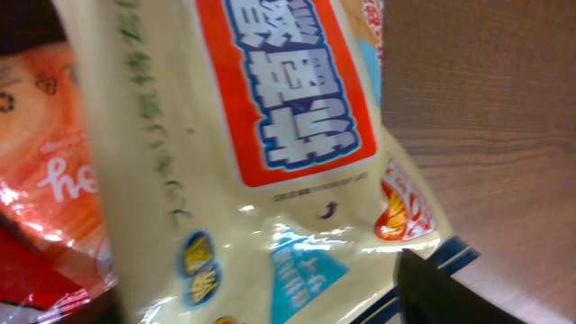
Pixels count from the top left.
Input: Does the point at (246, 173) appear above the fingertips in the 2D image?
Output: yep
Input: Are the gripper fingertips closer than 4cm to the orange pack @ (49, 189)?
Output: nope
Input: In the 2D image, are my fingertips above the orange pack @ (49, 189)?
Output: nope
